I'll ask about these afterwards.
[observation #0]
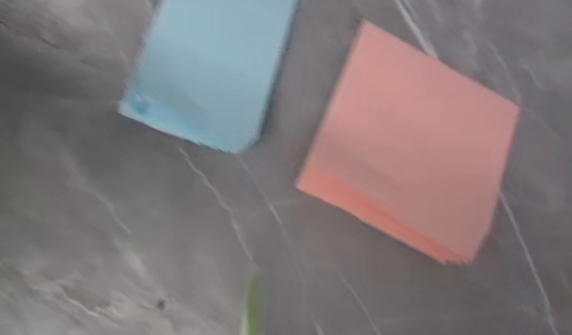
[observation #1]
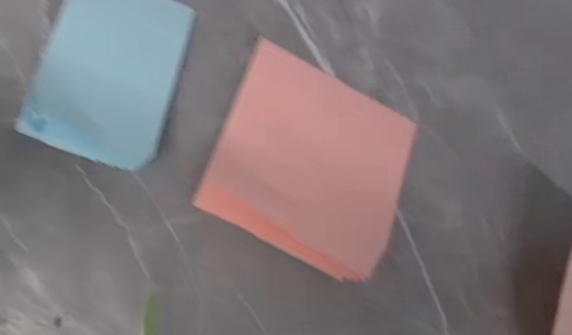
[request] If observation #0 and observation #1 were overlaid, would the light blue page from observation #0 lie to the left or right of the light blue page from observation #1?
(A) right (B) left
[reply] A
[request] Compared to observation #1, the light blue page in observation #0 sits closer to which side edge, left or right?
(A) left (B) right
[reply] B
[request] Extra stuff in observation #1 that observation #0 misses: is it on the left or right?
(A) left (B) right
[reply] B
